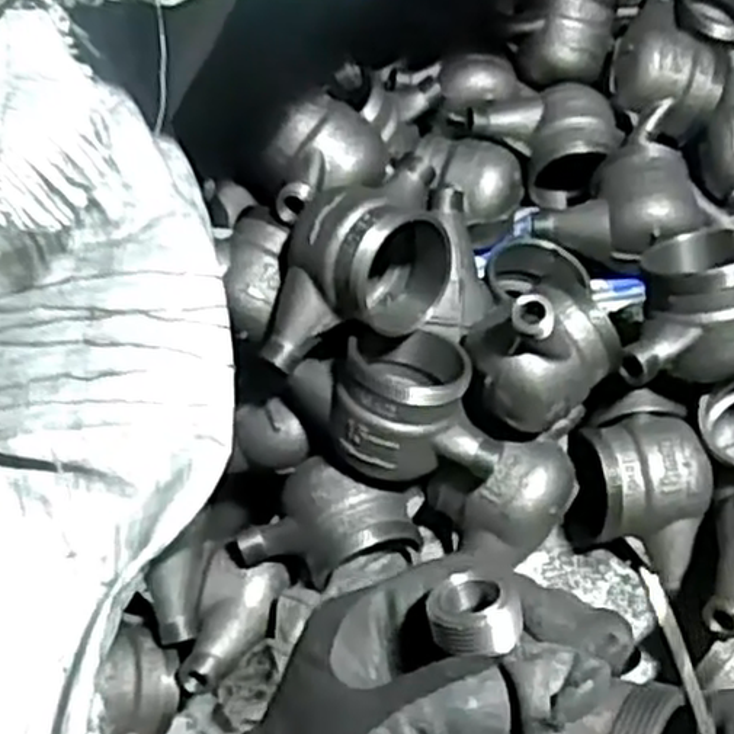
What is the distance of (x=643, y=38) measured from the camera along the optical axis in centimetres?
81.4

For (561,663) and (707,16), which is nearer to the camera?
(561,663)

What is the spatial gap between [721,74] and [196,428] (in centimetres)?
56.1

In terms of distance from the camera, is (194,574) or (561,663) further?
(194,574)

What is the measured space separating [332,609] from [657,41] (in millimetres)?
664

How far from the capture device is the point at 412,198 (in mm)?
627

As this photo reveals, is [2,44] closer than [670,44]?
Yes

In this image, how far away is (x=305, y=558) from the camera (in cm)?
65.1

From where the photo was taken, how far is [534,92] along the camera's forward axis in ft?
2.742

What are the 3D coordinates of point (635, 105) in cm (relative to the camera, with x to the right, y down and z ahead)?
(22.2, -21.5, 82.1)

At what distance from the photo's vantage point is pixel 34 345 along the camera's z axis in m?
0.468

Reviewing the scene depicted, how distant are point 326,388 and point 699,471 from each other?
250 millimetres

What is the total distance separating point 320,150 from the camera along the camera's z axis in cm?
65.7

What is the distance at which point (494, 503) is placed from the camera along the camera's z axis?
626 mm

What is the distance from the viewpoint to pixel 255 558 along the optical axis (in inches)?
25.65

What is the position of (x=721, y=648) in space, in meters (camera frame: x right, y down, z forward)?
(0.213, 0.169, 0.568)

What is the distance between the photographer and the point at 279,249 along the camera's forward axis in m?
0.650

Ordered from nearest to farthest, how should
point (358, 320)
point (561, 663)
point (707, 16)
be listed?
point (561, 663) → point (358, 320) → point (707, 16)

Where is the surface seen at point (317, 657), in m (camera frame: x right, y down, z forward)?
(-0.014, 0.083, 0.275)

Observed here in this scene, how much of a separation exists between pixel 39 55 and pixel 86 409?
17.3 cm

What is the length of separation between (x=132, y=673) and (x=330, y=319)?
0.857 feet

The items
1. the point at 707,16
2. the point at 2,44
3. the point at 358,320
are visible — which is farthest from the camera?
the point at 707,16

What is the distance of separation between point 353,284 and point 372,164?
0.139 m
